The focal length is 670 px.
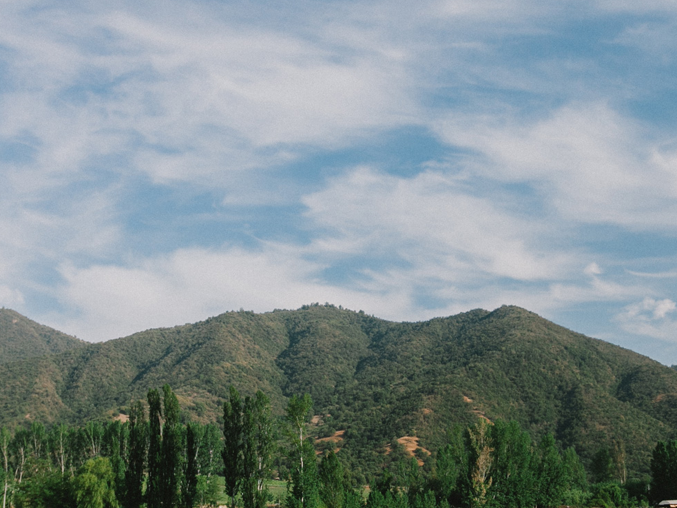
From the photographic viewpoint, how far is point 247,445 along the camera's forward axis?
61.8 m

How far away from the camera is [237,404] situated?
63.1m

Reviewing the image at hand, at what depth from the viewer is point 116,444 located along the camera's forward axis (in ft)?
243

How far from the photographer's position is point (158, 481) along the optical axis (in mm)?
62341

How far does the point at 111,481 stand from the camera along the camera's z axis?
64.1 metres

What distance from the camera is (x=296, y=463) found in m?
63.3

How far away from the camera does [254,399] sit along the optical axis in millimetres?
63445

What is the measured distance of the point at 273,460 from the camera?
64028 mm
